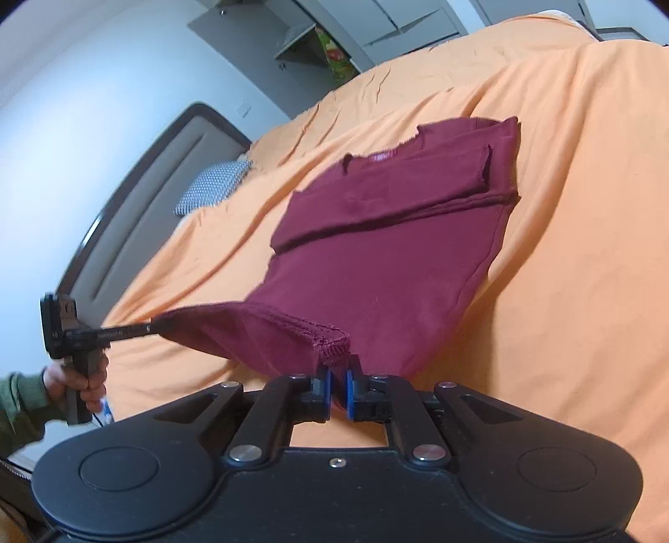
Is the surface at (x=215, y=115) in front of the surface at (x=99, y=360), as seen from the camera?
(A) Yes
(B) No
(B) No
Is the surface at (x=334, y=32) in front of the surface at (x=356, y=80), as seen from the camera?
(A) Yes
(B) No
(B) No
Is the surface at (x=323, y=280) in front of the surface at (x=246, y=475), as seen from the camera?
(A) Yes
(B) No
(B) No
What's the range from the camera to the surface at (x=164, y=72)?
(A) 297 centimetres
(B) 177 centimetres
(B) 177 centimetres
